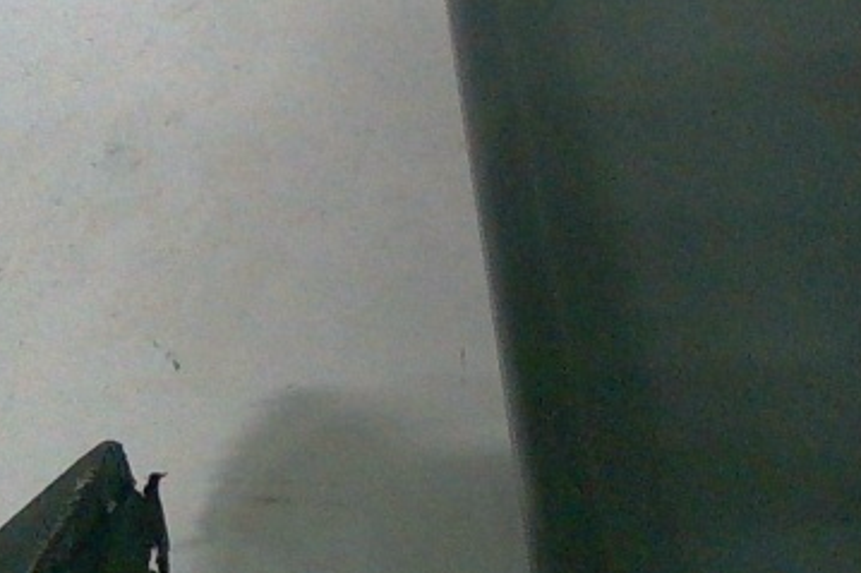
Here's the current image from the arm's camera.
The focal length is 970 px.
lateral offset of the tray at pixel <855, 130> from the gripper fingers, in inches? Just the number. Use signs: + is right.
+2.0
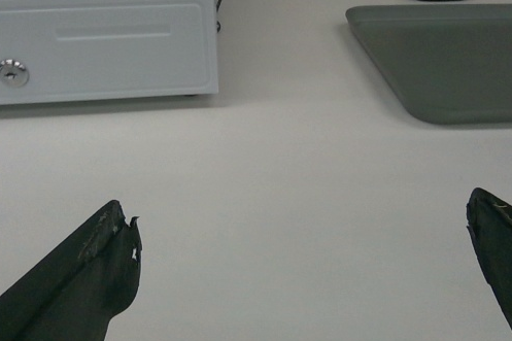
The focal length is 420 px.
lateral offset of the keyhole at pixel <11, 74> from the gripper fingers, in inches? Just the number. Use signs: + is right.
-7.2
